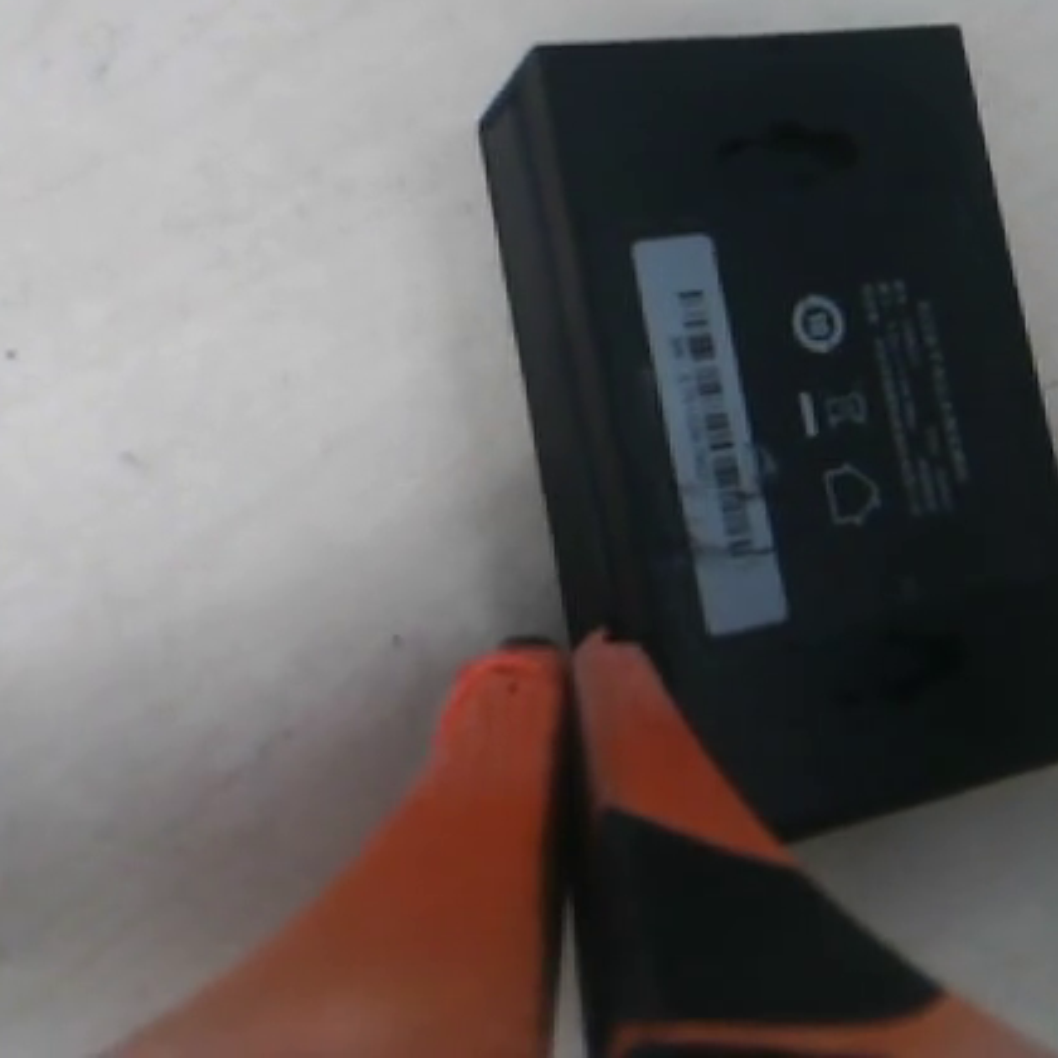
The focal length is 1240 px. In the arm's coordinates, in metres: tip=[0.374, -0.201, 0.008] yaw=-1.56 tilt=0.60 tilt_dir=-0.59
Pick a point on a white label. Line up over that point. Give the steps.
White label: at (681, 295)
Going straight down, the gripper lands at: (509, 705)
Offset right in the picture ~ 0.008 m
Offset up in the picture ~ 0.043 m
Picture right, in the arm's axes = (cos(yaw), sin(yaw)) = (cos(-1.56), sin(-1.56)) = (0.011, -1.000)
Picture up, in the arm's axes = (-sin(yaw), cos(yaw)) = (1.000, 0.011)
Move = offset right * picture right + offset up * picture up = 0.008 * (0.011, -1.000) + 0.043 * (1.000, 0.011) = (0.043, -0.008) m
Goal = tip + move = (0.374, -0.201) + (0.043, -0.008) = (0.417, -0.209) m
Length of the move = sqrt(0.043**2 + (-0.008)**2) = 0.044 m
Already lined up (within 0.02 m)? 0.044 >= 0.02, so no
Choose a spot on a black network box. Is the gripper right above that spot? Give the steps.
Black network box: at (799, 472)
Going straight down, the gripper lands at: (509, 705)
Offset right in the picture ~ 0.021 m
Offset up in the picture ~ 0.025 m
Picture right, in the arm's axes = (cos(yaw), sin(yaw)) = (cos(-1.56), sin(-1.56)) = (0.011, -1.000)
Picture up, in the arm's axes = (-sin(yaw), cos(yaw)) = (1.000, 0.011)
Move = offset right * picture right + offset up * picture up = 0.021 * (0.011, -1.000) + 0.025 * (1.000, 0.011) = (0.025, -0.021) m
Goal = tip + move = (0.374, -0.201) + (0.025, -0.021) = (0.399, -0.222) m
Length of the move = sqrt(0.025**2 + (-0.021)**2) = 0.033 m
Lined up (within 0.02 m)? 0.033 >= 0.02, so no
